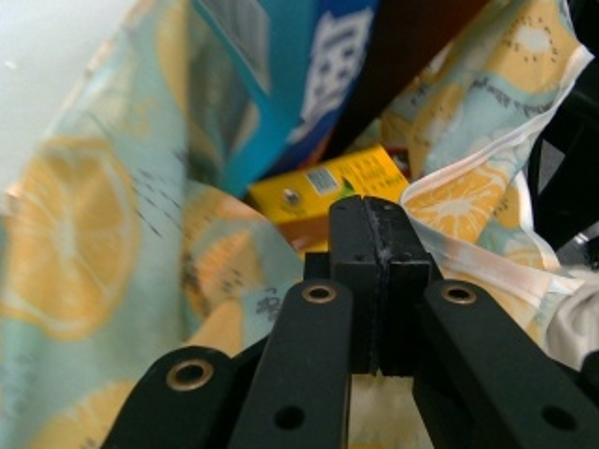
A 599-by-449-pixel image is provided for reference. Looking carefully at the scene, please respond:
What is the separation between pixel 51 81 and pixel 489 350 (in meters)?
0.288

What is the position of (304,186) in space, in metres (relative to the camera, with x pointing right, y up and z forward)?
(0.002, 0.013, 0.141)

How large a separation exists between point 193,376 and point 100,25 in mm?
307

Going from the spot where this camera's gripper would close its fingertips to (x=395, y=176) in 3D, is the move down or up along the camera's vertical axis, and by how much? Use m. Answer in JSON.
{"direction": "up", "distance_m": 0.021}

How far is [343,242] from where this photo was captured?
0.291 ft

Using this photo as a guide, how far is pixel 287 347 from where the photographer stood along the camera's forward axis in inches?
2.40

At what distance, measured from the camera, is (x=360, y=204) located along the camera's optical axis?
11.2cm

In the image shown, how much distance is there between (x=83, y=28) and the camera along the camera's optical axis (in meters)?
0.285

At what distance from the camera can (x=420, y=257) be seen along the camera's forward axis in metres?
0.081

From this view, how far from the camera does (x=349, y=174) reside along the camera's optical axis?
0.150 m

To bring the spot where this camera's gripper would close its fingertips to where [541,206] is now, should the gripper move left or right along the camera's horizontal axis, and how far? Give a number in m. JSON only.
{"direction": "right", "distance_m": 0.274}

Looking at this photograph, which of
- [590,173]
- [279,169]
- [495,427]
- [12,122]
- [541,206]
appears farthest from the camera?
[541,206]

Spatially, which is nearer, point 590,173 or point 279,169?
point 279,169

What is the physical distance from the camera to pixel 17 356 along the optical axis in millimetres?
115

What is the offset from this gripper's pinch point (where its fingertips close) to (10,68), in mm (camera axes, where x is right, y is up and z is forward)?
(-190, 96, 142)

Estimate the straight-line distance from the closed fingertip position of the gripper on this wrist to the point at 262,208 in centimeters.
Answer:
3.6

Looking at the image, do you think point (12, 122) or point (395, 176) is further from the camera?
point (12, 122)

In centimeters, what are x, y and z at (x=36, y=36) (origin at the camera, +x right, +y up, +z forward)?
(-16.9, 12.1, 27.0)

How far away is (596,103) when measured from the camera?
1.161ft

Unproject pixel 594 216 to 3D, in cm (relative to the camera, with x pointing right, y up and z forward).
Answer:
(33.1, 0.9, 43.5)

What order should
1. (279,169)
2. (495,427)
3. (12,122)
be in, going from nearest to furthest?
(495,427)
(279,169)
(12,122)

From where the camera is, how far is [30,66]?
0.258 metres

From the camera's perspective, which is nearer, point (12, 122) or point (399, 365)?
point (399, 365)

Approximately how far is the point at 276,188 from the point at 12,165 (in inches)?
6.70

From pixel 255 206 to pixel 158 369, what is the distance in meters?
0.078
